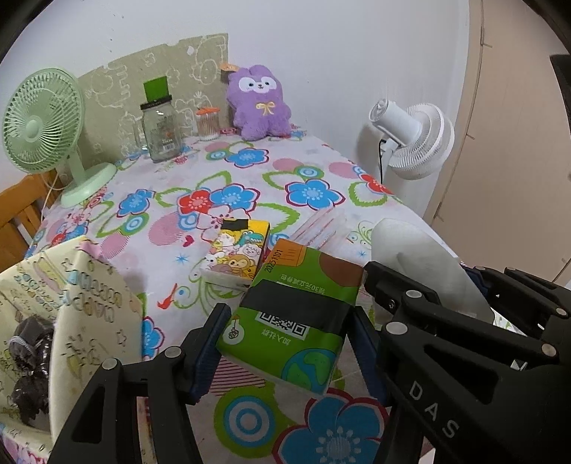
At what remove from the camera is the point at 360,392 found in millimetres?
133

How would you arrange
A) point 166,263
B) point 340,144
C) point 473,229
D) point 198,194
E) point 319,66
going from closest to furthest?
point 166,263 < point 198,194 < point 319,66 < point 340,144 < point 473,229

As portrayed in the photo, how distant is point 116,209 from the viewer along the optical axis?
12.28 inches

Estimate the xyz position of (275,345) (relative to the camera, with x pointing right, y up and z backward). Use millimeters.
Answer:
(-4, -47, -87)

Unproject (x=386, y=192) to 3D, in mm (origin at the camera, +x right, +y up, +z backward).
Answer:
(157, 64, -331)

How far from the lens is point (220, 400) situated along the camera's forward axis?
0.424 feet

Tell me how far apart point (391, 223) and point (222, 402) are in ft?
0.571

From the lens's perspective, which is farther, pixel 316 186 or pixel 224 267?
pixel 316 186

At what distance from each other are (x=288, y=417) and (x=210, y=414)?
0.057 metres

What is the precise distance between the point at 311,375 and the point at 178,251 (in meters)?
0.211

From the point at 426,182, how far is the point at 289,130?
3.109ft

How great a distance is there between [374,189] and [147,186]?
38.9 cm

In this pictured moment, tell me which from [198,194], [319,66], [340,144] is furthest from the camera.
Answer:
[340,144]

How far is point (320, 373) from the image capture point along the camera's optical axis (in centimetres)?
7.9

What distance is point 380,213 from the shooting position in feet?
0.944

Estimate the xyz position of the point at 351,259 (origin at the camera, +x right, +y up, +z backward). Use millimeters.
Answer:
(69, -28, -230)

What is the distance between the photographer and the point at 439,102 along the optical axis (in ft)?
2.507

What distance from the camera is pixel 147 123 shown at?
372 millimetres

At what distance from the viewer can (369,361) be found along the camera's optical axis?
7.0cm

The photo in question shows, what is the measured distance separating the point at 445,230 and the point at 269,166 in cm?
118.0

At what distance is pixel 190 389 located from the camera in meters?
0.058

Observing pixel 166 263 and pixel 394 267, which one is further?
pixel 166 263

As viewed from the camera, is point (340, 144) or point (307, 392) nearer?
point (307, 392)
